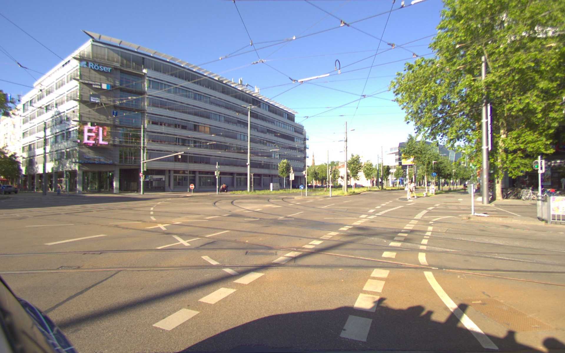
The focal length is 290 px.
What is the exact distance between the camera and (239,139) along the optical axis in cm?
7321

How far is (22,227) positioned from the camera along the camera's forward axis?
33.7 ft

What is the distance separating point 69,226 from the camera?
408 inches

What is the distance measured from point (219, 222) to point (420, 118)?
25051 millimetres

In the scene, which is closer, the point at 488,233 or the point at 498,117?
the point at 488,233

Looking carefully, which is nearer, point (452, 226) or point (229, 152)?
point (452, 226)

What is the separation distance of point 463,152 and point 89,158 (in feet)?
170

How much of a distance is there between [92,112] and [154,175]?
1438cm

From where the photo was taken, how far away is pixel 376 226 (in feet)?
32.0

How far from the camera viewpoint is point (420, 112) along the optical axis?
105 feet

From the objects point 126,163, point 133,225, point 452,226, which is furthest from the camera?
point 126,163

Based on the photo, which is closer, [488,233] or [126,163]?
[488,233]

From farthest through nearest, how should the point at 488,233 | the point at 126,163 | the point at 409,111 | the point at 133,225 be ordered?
1. the point at 126,163
2. the point at 409,111
3. the point at 133,225
4. the point at 488,233

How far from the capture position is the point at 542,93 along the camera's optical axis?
22.9 metres

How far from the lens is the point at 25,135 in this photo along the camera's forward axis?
228 feet

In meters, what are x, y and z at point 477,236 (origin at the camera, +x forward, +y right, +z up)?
(7.87, 5.36, -1.59)

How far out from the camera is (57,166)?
5388 cm

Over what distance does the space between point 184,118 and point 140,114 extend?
8149 millimetres

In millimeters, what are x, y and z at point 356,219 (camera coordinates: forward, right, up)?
(11635, 3113, -1706)

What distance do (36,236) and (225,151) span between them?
61621 mm

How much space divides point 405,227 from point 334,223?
7.79 ft

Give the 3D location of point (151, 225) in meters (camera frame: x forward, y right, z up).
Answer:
(10.60, -4.59, -1.74)

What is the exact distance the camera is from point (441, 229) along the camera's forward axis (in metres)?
9.04
